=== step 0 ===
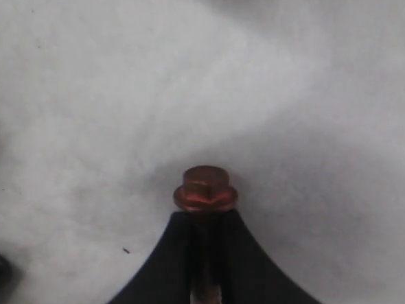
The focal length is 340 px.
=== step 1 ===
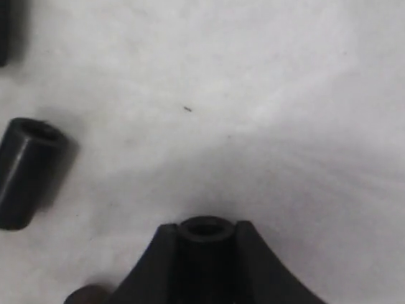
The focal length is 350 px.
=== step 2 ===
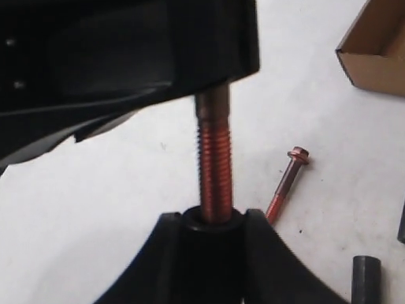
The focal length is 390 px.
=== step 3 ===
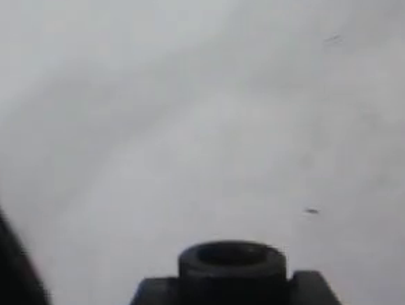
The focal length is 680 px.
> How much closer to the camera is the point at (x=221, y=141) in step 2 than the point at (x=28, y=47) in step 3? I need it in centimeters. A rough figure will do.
41 centimetres
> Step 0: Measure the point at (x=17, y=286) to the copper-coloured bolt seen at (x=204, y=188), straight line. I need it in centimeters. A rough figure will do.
8 centimetres
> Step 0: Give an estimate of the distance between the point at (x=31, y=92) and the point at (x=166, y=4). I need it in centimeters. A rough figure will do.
5 centimetres
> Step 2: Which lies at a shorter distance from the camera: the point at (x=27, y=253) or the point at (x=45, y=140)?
the point at (x=45, y=140)
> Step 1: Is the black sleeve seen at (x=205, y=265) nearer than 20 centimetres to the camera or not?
yes
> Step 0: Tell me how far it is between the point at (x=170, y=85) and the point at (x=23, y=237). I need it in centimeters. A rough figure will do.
7 centimetres
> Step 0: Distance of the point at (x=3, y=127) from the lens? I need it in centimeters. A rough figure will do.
11 centimetres
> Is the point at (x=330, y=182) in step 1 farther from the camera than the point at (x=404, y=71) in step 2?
no
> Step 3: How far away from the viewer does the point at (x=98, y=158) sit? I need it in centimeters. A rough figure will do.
43 centimetres
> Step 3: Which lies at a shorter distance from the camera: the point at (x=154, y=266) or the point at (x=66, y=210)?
the point at (x=154, y=266)
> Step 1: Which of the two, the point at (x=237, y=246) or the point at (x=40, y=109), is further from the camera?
the point at (x=40, y=109)
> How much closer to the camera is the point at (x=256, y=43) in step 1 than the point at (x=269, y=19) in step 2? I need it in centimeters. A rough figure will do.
35 centimetres
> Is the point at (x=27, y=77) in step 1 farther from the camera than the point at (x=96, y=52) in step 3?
no
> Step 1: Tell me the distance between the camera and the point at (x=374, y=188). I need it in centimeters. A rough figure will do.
13 centimetres
